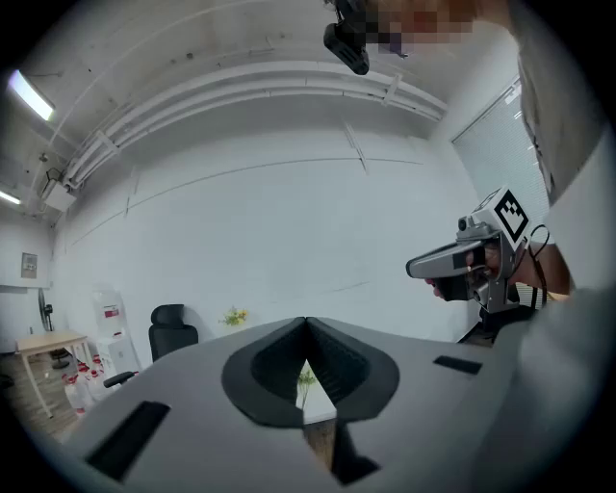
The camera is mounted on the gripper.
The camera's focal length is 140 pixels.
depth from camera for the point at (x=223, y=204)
102.5 centimeters

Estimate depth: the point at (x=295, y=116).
129.6 centimeters

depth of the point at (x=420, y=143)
139.8 centimeters

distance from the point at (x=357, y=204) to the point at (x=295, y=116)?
125.9 centimeters

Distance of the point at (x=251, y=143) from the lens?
115.8 centimeters

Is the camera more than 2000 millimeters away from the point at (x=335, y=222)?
no

